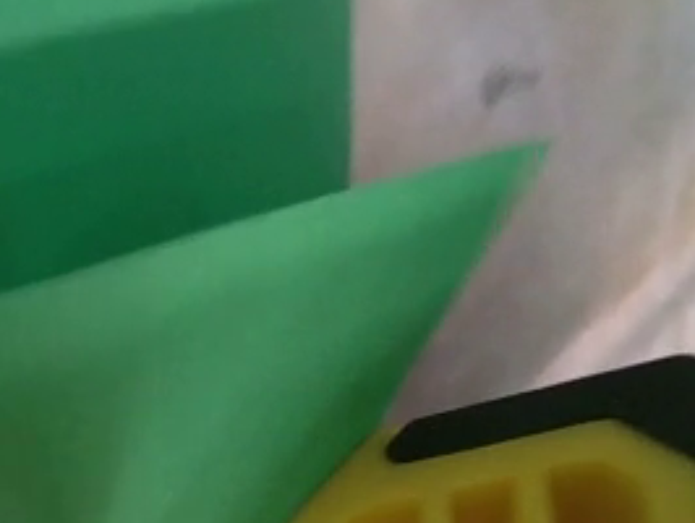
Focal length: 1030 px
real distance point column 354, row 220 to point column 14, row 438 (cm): 4.5
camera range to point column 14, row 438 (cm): 9.0
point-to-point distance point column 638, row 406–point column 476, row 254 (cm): 4.0
